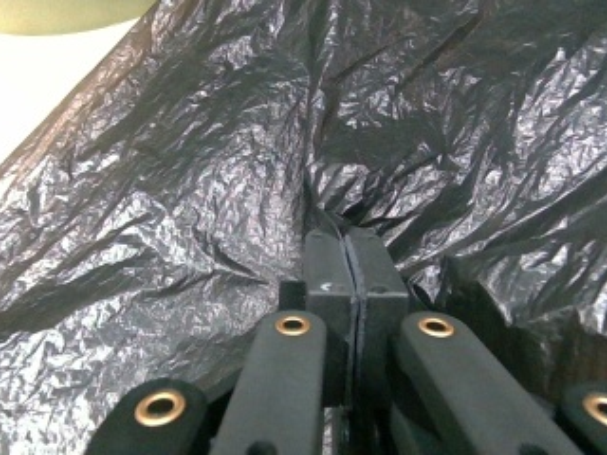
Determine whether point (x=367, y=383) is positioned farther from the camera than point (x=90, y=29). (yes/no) No
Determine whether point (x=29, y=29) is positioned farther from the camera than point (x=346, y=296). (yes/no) Yes
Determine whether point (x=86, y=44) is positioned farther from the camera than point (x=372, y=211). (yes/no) Yes
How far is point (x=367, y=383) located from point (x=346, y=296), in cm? 1.7
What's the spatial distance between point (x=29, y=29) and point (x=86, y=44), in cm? 2.7
